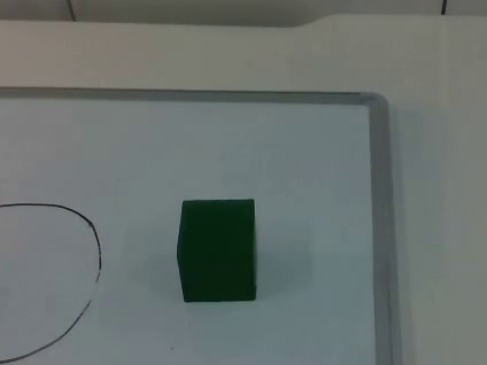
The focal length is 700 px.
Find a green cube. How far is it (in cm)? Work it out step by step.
Position in the image: (218, 249)
Edge pixels: (216, 200), (216, 301)
Size in pixels = 301 - 200 = 101 px
Actual size: about 6.7 cm
Distance from the camera = focal length * actual size / size in pixels = 700 * 6.7 / 101 = 46.4 cm
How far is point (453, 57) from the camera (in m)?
0.657
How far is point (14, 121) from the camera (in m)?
0.614
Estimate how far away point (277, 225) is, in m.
0.516
